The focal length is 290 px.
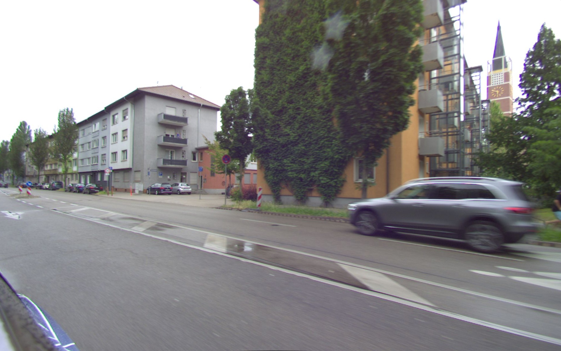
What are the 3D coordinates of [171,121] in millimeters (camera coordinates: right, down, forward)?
(-14260, -7010, 39520)

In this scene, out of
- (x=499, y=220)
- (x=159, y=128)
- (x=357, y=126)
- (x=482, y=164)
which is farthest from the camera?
(x=159, y=128)

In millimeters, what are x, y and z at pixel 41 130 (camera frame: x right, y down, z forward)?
(-55792, -10156, 69441)

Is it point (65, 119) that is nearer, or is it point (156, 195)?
point (156, 195)

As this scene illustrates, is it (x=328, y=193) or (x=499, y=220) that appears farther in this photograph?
(x=328, y=193)

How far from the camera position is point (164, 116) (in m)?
40.5

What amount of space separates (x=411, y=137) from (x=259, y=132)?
8.86 metres

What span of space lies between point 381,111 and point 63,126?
6054 cm

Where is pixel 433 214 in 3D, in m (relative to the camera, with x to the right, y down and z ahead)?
(3.85, 0.94, 7.15)

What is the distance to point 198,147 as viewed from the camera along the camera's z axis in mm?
43928

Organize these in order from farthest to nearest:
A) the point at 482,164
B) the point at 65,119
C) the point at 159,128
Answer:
1. the point at 65,119
2. the point at 159,128
3. the point at 482,164

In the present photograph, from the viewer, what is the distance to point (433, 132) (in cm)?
2018

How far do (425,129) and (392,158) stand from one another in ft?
19.2

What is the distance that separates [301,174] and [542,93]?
962 inches

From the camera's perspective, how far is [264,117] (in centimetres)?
1759

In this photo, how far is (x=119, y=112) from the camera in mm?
44199

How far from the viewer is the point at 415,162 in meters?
17.3

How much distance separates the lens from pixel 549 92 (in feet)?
87.2

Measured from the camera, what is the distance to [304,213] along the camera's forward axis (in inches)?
564

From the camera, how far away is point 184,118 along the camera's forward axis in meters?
42.7

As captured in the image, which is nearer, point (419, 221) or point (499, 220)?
point (499, 220)

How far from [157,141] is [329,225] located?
34254mm

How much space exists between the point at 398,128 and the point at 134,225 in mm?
11100
